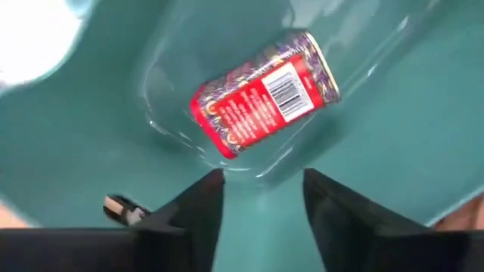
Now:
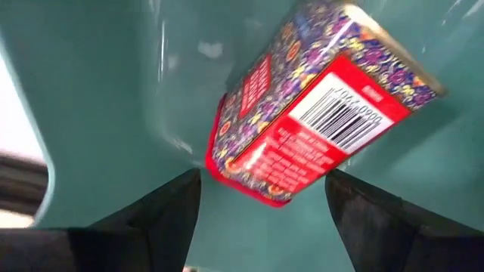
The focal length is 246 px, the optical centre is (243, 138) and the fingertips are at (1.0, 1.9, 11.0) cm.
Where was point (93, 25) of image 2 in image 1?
out of view
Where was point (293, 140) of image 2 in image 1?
[257, 99]
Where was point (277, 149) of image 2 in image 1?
[245, 103]
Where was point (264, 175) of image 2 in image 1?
[229, 122]
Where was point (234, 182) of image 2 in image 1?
[207, 122]
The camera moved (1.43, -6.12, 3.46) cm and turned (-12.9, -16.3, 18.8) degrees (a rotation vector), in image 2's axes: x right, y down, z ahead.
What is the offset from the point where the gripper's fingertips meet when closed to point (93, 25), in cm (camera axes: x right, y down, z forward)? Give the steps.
In image 1: out of view, so can't triangulate
Estimated depth ≈ 10.0 cm
Right of the camera = (x − centre x) × depth ÷ focal length = (93 − 243) × 10.0 ÷ 246 = -6.1 cm
Down from the camera = (y − centre y) × depth ÷ focal length = (25 − 138) × 10.0 ÷ 246 = -4.6 cm
Offset = (right, down, depth) − fingertips = (-6.1, -4.6, 10.0) − (1.0, 1.9, 11.0) = (-7.1, -6.5, -1.0) cm
Would the fingertips close on that exact spot? no
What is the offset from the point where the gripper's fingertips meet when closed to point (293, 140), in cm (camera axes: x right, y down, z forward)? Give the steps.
In image 1: (257, 99)
Lens distortion: small
Without the rotation = (257, 99) rotated by (12.9, 16.3, -18.8) degrees = (308, 21)
Shift in y = 21 − 140 = -119 px
Pixels from centre = 21 − 138 = -117 px
Depth = (focal length × move down − pixels from centre × move ahead) ÷ shift = (246 × (-6.12) − (-117) × 3.46) ÷ (-119) = (-1505.52 − (-404.82)) ÷ (-119) = -1100.7 ÷ (-119) = 9.2 cm
Right of the camera = (x − centre x) × depth ÷ focal length = (293 − 243) × 9.2 ÷ 246 = 1.9 cm
Down from the camera = (y − centre y) × depth ÷ focal length = (140 − 138) × 9.2 ÷ 246 = 0.1 cm
Offset = (right, down, depth) − fingertips = (1.9, 0.1, 9.2) − (1.0, 1.9, 11.0) = (0.9, -1.8, -1.8) cm
Would the fingertips close on that exact spot? no
